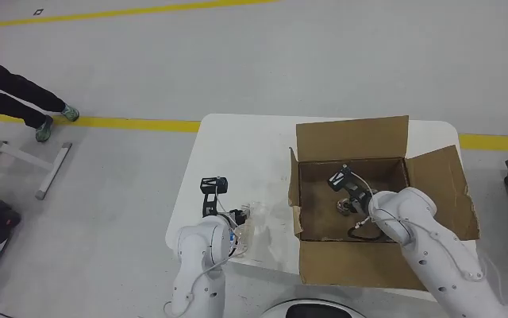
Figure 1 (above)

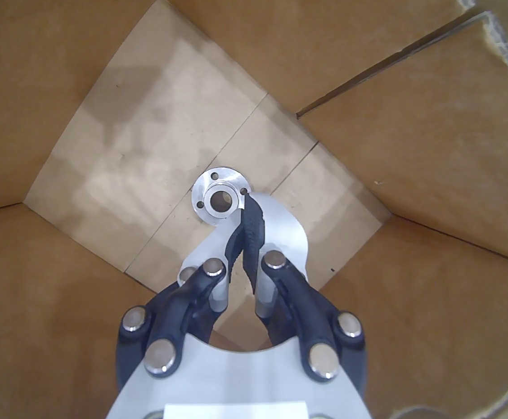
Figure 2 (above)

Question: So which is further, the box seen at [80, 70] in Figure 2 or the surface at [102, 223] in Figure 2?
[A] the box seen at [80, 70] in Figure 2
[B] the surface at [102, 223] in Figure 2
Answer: B

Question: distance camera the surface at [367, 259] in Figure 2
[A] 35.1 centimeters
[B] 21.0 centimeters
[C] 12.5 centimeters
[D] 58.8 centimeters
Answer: B

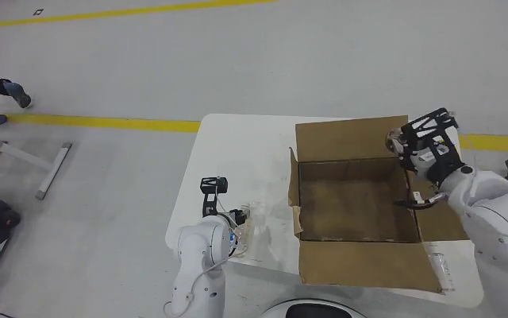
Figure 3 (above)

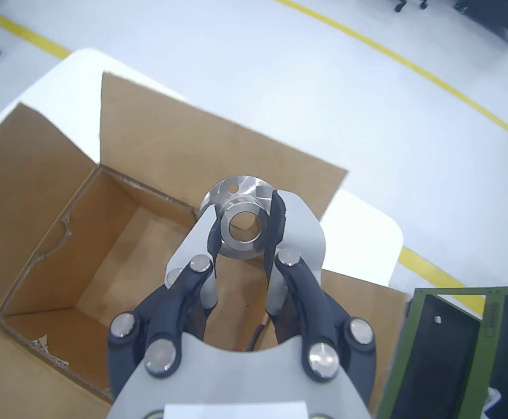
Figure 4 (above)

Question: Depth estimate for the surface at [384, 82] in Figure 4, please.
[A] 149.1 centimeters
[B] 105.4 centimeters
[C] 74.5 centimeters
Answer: A

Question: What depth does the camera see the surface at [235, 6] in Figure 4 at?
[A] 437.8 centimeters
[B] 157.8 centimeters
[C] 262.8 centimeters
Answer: B

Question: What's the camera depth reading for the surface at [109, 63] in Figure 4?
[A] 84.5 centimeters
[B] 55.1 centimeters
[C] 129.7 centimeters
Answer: B

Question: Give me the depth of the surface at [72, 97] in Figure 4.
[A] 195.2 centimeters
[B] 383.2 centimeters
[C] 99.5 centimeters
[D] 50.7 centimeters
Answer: D

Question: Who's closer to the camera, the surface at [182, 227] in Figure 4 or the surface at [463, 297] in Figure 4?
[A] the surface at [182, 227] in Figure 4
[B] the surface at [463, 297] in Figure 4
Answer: A

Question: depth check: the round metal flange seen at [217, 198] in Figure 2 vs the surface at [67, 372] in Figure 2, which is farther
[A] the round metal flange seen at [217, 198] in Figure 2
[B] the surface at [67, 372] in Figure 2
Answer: A

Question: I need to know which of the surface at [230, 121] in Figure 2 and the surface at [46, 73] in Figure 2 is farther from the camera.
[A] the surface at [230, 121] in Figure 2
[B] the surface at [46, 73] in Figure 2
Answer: A

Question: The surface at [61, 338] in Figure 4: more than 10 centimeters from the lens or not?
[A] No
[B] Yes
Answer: B

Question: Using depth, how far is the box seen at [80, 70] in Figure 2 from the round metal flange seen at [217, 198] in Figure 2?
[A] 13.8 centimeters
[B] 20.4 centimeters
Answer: A

